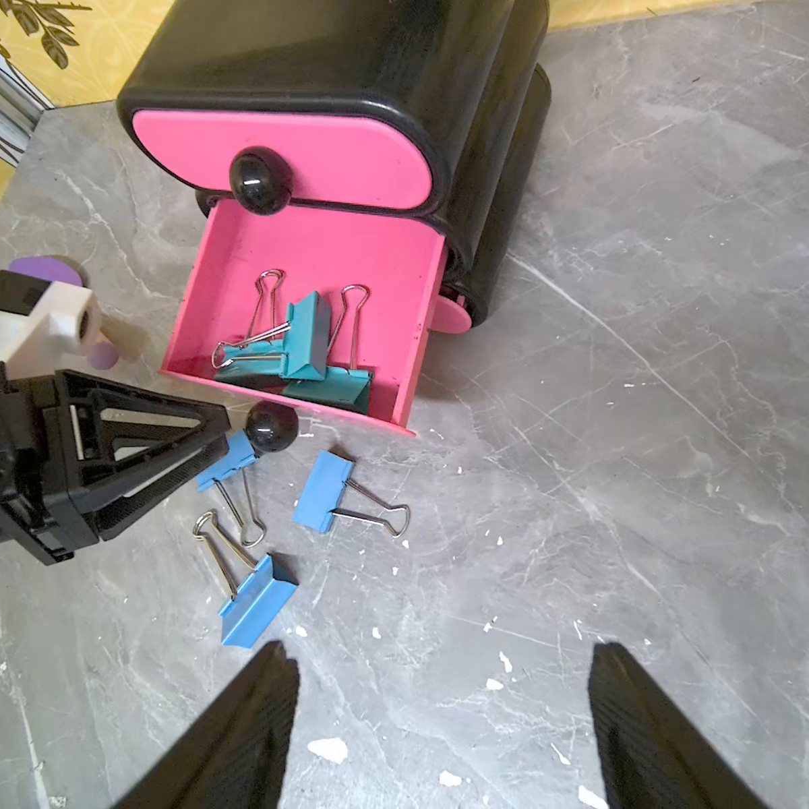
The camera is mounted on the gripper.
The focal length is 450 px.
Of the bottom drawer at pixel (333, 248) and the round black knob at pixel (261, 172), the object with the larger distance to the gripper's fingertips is the bottom drawer.
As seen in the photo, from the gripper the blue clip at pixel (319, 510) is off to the left.
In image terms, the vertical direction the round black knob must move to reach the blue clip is down.
